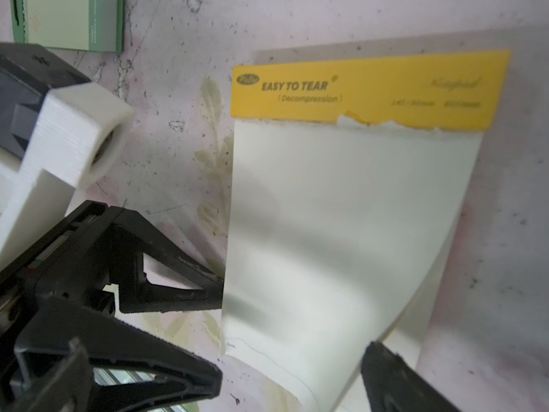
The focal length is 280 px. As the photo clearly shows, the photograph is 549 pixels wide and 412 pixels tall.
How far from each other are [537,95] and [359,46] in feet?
0.180

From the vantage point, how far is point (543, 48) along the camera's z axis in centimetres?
9.6

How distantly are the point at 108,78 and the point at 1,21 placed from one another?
0.224 metres

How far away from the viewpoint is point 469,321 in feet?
0.384

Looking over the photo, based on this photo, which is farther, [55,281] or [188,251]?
[188,251]

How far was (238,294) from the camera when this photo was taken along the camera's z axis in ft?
0.505

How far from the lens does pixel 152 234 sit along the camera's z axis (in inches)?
6.13

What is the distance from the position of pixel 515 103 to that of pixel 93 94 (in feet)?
0.458

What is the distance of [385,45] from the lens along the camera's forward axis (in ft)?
0.368

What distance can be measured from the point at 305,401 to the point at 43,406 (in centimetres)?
12.5

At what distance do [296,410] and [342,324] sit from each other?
2.64 inches

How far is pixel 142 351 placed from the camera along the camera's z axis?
0.341 ft

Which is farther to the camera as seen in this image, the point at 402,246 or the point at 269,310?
the point at 269,310

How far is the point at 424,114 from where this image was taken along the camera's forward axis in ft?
0.344

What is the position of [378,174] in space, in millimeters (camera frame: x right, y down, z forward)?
(38, -11, 117)

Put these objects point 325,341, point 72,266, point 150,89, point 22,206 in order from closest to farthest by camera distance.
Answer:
point 22,206 < point 72,266 < point 325,341 < point 150,89

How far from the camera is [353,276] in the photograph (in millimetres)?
127

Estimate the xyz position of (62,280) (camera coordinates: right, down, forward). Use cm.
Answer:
(-9.2, 3.0, 10.7)

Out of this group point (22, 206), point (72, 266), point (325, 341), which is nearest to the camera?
point (22, 206)

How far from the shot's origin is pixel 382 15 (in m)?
0.111

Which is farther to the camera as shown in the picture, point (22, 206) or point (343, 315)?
point (343, 315)

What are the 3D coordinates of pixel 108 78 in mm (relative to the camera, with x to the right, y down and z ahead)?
(-126, -90, 190)

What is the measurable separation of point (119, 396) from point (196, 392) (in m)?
0.036
